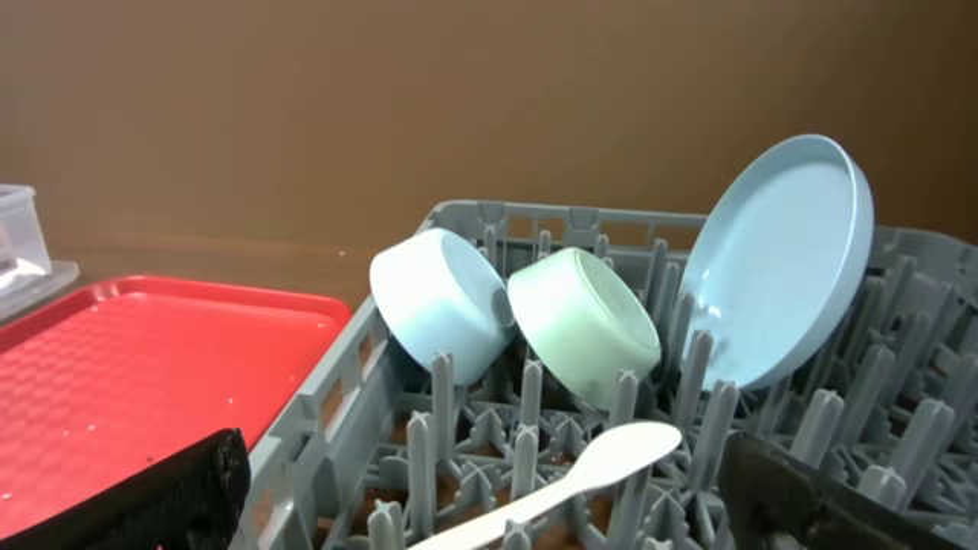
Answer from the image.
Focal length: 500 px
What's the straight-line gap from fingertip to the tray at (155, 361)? It's 436 millimetres.
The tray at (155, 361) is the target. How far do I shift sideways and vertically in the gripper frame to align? Shift 285 millimetres left and 173 millimetres down.
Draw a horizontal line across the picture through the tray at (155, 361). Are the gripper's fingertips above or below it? The gripper's fingertips appear below the tray at (155, 361) in the picture.
